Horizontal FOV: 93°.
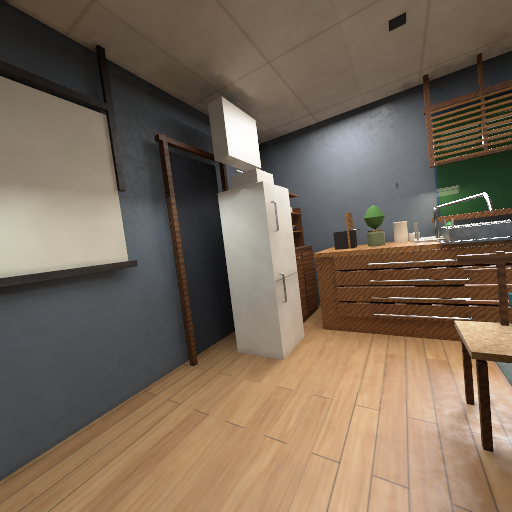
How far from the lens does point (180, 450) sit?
1336 mm

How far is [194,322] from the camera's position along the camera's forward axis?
247.2 centimetres

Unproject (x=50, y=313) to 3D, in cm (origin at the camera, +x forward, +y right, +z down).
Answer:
(151.2, -129.1, 36.1)

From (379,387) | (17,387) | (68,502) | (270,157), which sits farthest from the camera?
(270,157)

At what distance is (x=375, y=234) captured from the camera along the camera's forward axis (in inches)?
105.07

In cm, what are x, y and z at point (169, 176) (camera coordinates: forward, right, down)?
(219.1, -78.8, -72.4)

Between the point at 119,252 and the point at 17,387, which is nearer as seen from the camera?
the point at 17,387

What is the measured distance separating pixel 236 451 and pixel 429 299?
6.542 ft

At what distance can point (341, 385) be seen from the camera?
1.732 metres

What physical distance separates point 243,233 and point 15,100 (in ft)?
5.565

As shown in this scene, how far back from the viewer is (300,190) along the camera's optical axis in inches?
145.99

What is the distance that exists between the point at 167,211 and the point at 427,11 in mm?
2661

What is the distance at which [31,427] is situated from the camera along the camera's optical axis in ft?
4.591

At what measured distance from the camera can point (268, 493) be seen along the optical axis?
105.3 cm

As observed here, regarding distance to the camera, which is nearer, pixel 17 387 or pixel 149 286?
pixel 17 387

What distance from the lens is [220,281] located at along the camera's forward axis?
286.4 cm

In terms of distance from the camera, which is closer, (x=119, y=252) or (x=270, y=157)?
(x=119, y=252)

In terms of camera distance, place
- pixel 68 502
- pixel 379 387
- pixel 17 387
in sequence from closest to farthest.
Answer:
pixel 68 502 < pixel 17 387 < pixel 379 387

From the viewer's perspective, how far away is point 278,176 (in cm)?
386.9

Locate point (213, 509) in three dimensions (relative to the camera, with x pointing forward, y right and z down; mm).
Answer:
(1015, -179, 1070)

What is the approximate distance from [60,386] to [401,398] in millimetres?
2168

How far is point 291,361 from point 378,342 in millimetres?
881

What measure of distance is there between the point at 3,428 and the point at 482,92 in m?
4.618
